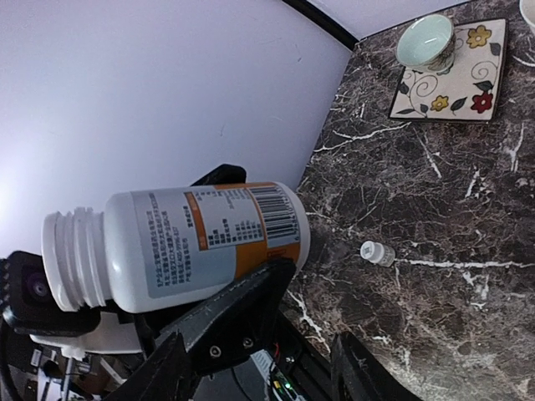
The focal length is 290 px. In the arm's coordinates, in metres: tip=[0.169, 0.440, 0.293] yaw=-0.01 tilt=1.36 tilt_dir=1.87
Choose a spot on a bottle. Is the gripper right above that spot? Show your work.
Bottle: at (162, 248)
Spot straight below the gripper: (479, 354)
Offset right in the picture ≈ 0.001 m
Offset up in the picture ≈ 0.025 m
Picture right, in the arm's axes = (cos(yaw), sin(yaw)) = (cos(-0.01), sin(-0.01)) = (1.000, -0.010)
Picture up, in the arm's axes = (-sin(yaw), cos(yaw)) = (0.010, 1.000)
Move = offset right × picture right + offset up × picture up = 0.001 × (1.000, -0.010) + 0.025 × (0.010, 1.000) = (0.001, 0.025) m
Goal = tip + move = (0.169, 0.440) + (0.001, 0.025) = (0.170, 0.465) m
Distance to move = √(0.001² + 0.025²) = 0.025 m
Lined up (within 0.02 m)? 0.025 ≥ 0.02, so no
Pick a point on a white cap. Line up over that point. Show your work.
White cap: at (372, 251)
Spot straight below the gripper: (479, 354)
Offset right in the picture ≈ -0.080 m
Offset up in the picture ≈ 0.167 m
Picture right, in the arm's axes = (cos(yaw), sin(yaw)) = (cos(-0.01), sin(-0.01)) = (1.000, -0.010)
Picture up, in the arm's axes = (-sin(yaw), cos(yaw)) = (0.010, 1.000)
Move = offset right × picture right + offset up × picture up = -0.080 × (1.000, -0.010) + 0.167 × (0.010, 1.000) = (-0.078, 0.168) m
Goal = tip + move = (0.169, 0.440) + (-0.078, 0.168) = (0.091, 0.608) m
Distance to move = √((-0.078)² + 0.168²) = 0.185 m
Lined up already (within 0.02 m)? 0.185 ≥ 0.02, so no
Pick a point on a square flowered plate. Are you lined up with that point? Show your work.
Square flowered plate: at (460, 93)
Spot straight below the gripper: (479, 354)
Offset right in the picture ≈ 0.146 m (as if seen from straight overhead; perspective puts the point's pixel left of the landing spot)
Offset up in the picture ≈ 0.326 m
Picture right, in the arm's axes = (cos(yaw), sin(yaw)) = (cos(-0.01), sin(-0.01)) = (1.000, -0.010)
Picture up, in the arm's axes = (-sin(yaw), cos(yaw)) = (0.010, 1.000)
Move = offset right × picture right + offset up × picture up = 0.146 × (1.000, -0.010) + 0.326 × (0.010, 1.000) = (0.149, 0.325) m
Goal = tip + move = (0.169, 0.440) + (0.149, 0.325) = (0.318, 0.765) m
Distance to move = √(0.149² + 0.325²) = 0.358 m
Lined up (within 0.02 m)? 0.358 ≥ 0.02, so no
